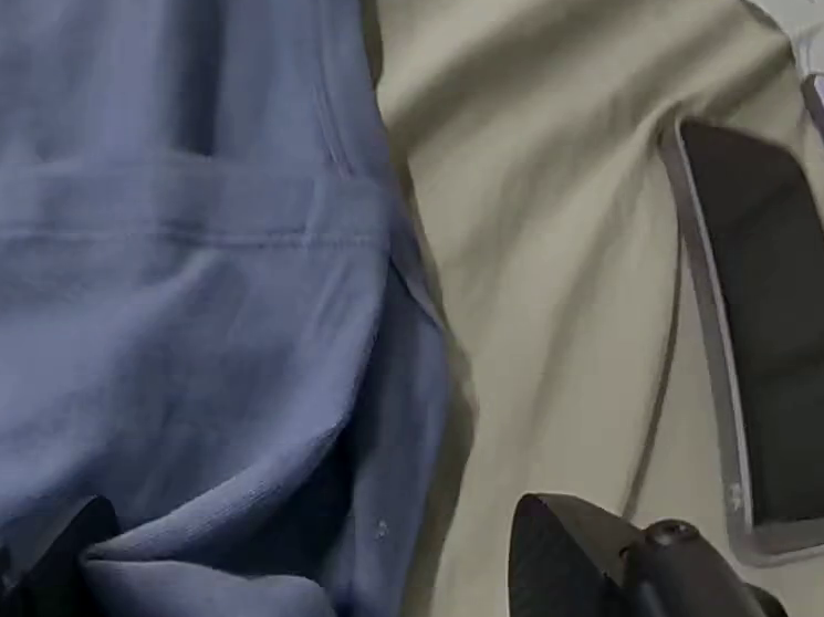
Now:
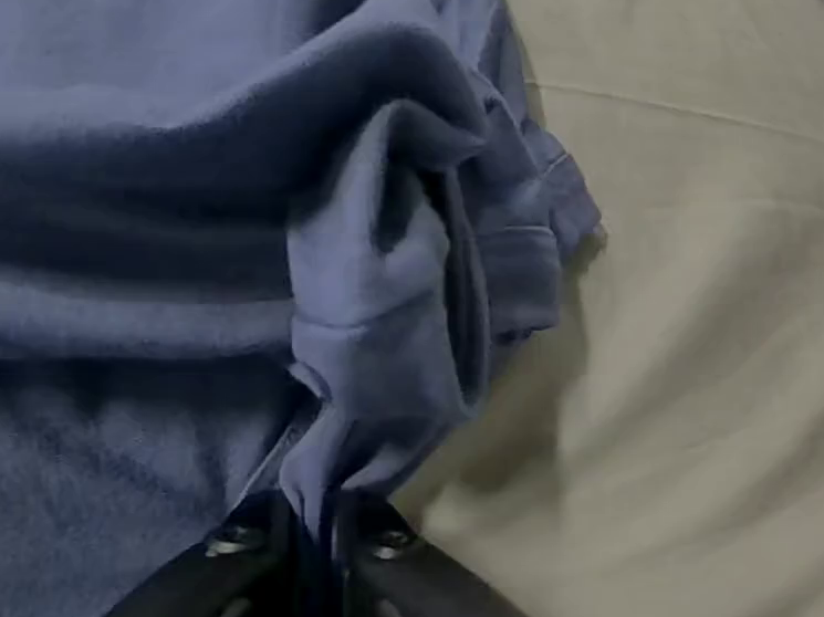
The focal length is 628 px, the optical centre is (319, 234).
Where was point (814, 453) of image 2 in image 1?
[538, 25]
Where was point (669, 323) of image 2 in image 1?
out of view
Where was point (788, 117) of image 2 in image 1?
out of view
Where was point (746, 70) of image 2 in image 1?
out of view
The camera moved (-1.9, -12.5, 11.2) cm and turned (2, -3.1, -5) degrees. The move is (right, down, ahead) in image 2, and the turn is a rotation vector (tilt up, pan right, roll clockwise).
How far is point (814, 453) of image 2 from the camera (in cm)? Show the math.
Same point in image 1: (538, 25)
Lens distortion: too large to triangulate
Estimated depth ≈ 12.3 cm
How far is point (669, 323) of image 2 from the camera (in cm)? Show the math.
Same point in image 1: out of view, so can't triangulate
Estimated depth ≈ 13.6 cm
